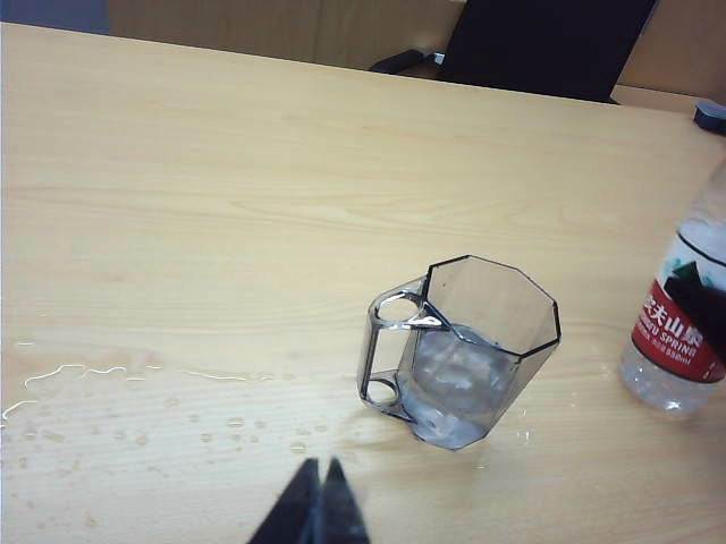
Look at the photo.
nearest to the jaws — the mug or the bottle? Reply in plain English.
closer: the mug

